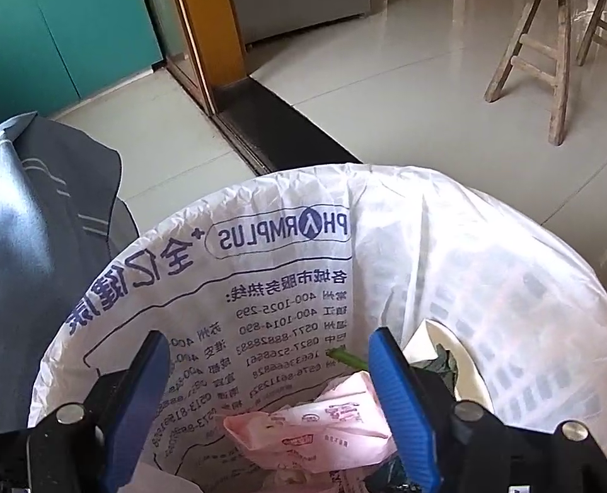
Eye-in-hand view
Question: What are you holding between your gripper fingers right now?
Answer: Nothing

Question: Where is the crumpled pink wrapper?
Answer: Inside the lined bin

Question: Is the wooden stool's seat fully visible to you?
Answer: No

Question: Camera-to-lined trash bin at column 498, row 233 range? Report lengths in cm. Reply in plain English.
Answer: About 19 centimetres.

